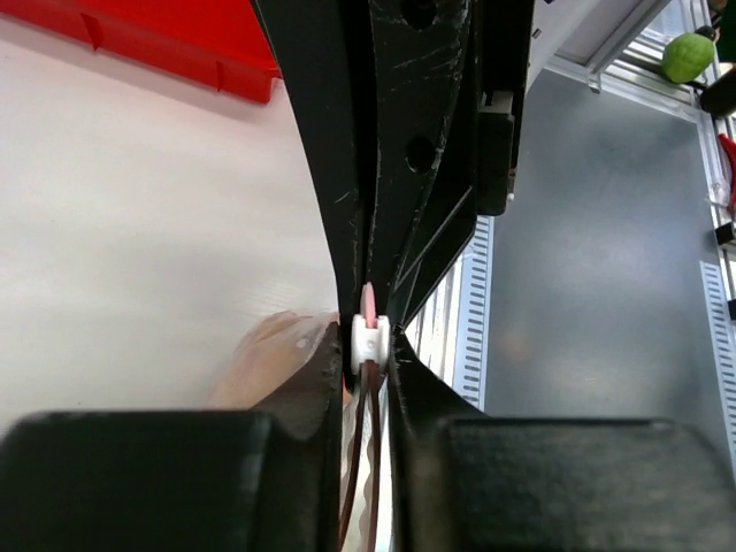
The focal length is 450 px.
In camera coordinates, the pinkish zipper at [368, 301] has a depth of 0.14 meters.
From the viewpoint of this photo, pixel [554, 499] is 0.03 meters away.
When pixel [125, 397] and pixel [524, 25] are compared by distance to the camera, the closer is pixel [524, 25].
